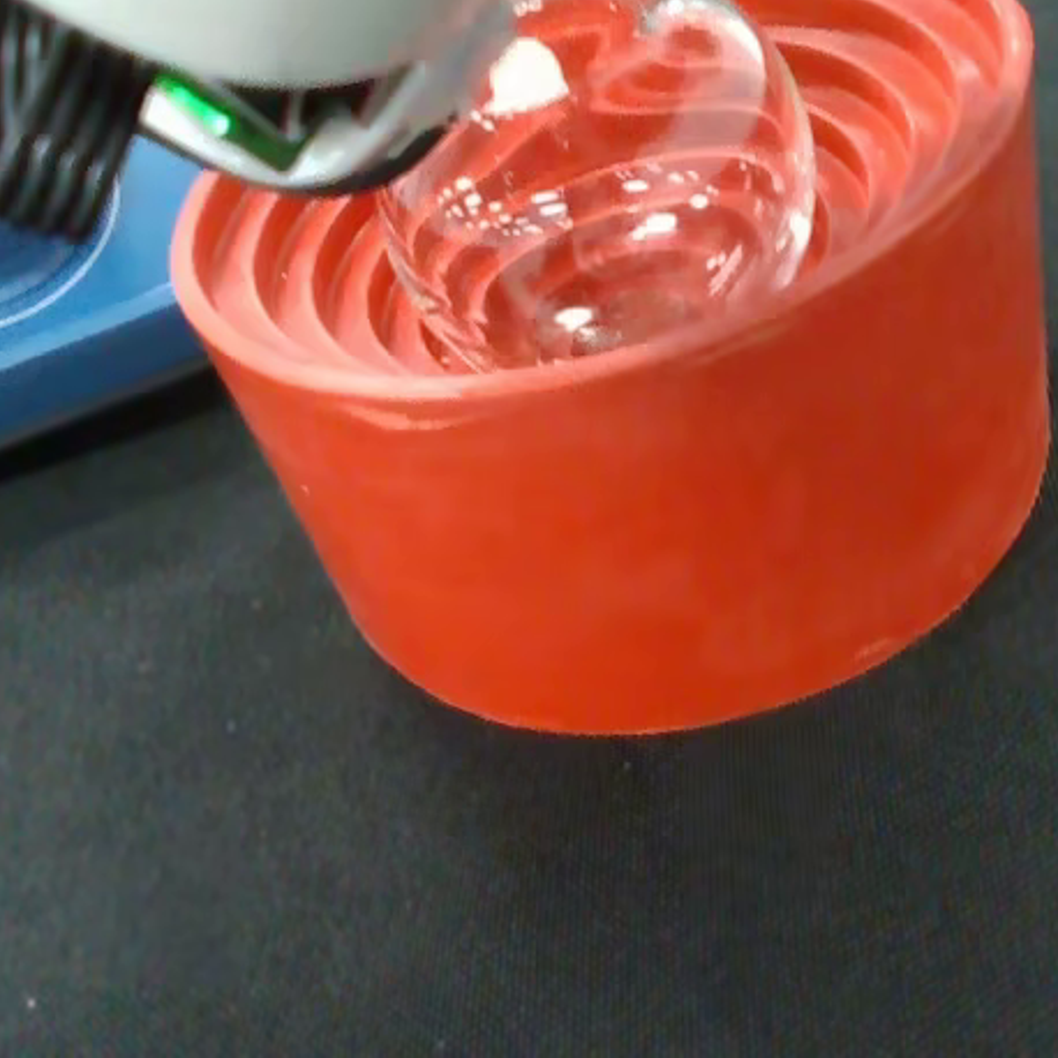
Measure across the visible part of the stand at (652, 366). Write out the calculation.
Physical span ≈ 8.5 cm
Edge pixels: (309, 533), (1037, 180)
Span in the image = √((1037 - 309)² + (533 - 180)²) = 809 px
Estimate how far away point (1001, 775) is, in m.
0.14
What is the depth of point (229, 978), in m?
0.15
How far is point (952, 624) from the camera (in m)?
0.15
